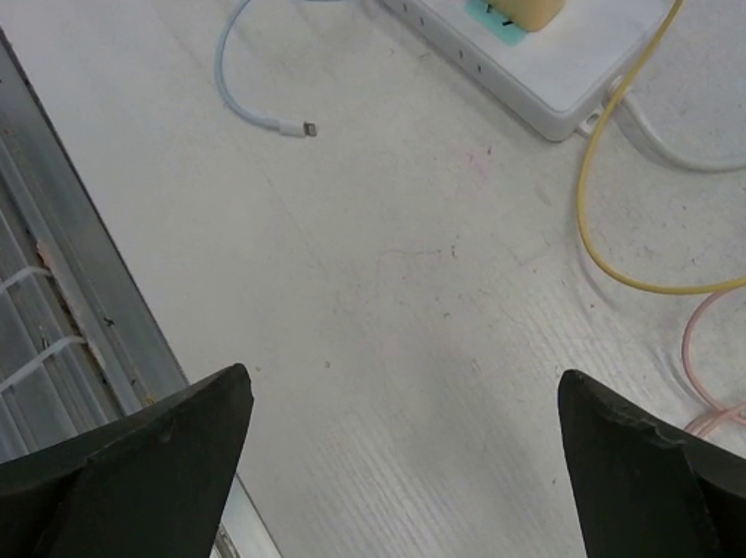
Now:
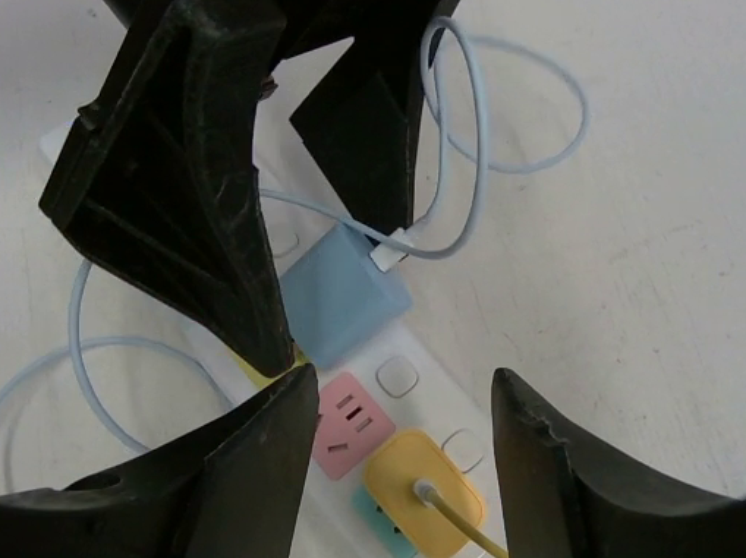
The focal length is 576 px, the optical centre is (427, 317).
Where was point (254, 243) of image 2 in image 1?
moved
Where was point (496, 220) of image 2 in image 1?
out of view
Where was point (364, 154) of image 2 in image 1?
out of view
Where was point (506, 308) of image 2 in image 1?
out of view
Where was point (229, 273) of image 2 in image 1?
out of view
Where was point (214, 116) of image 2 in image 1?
moved
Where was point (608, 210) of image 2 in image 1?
out of view
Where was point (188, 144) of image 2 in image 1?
out of view
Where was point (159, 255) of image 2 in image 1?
out of view
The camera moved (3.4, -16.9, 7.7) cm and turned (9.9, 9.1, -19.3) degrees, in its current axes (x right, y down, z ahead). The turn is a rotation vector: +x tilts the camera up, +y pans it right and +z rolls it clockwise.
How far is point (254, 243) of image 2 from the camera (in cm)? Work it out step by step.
In image 1: it moved, so can't triangulate
Estimated depth ≈ 16.0 cm
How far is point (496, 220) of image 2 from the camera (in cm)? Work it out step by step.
In image 1: out of view, so can't triangulate
Estimated depth ≈ 31.1 cm
